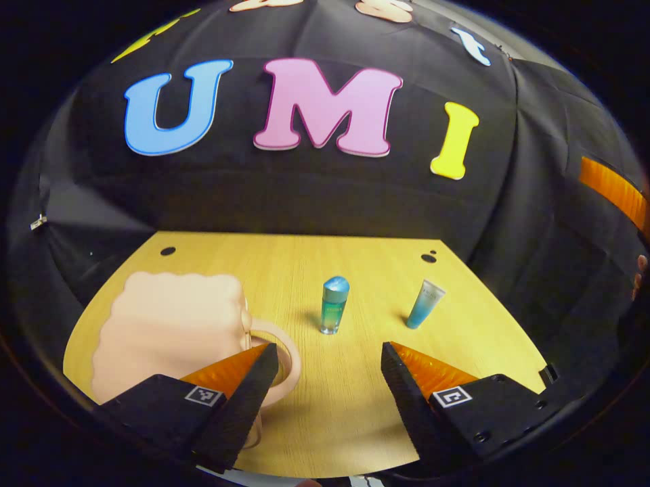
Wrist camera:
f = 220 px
> Is the point at [369, 170] further away from the camera than the point at [448, 375]?
yes
> How far are the point at [174, 174] and the point at [369, 170] from each other? Use inches. No need to be exact. Leave out the unit.
23
> In this image, which is closer: the point at [378, 409] or the point at [175, 254]?
point at [378, 409]
> Looking at this photo, what's the depth of the point at [156, 263]? Use inches. No need to be exact. Leave out the unit.
21
